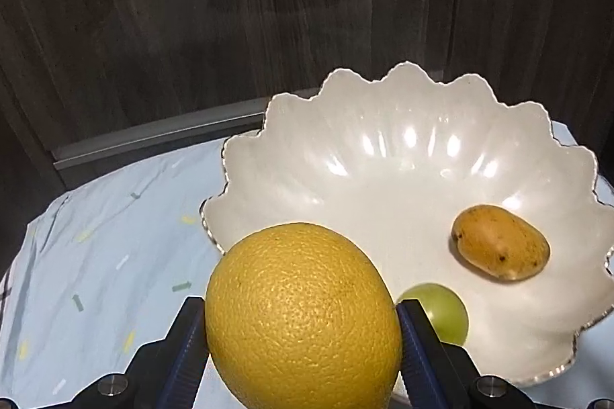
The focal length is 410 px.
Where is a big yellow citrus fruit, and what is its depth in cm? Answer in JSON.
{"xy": [300, 313], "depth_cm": 9.1}
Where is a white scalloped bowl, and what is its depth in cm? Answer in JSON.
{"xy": [382, 162], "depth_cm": 34.9}
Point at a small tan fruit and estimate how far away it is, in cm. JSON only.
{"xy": [506, 247], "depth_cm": 25.0}
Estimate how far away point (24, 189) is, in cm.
54.0
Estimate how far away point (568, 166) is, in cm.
27.2
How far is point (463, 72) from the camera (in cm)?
55.6
